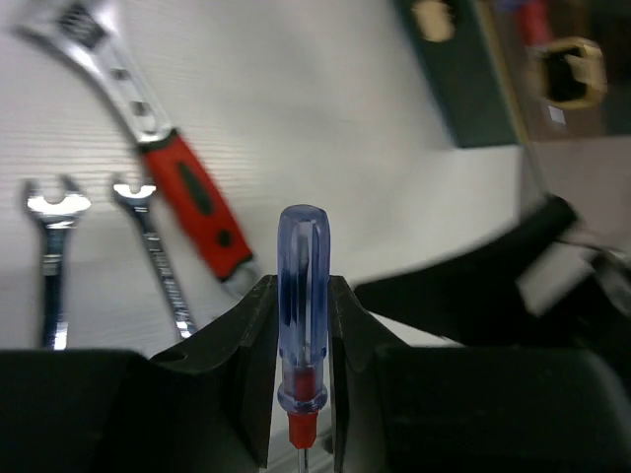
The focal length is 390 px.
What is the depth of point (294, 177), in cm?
32.0
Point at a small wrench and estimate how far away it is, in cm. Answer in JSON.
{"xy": [55, 219], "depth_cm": 20.9}
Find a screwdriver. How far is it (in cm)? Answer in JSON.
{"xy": [303, 226], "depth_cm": 12.9}
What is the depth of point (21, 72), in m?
0.20
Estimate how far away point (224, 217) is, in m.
0.27
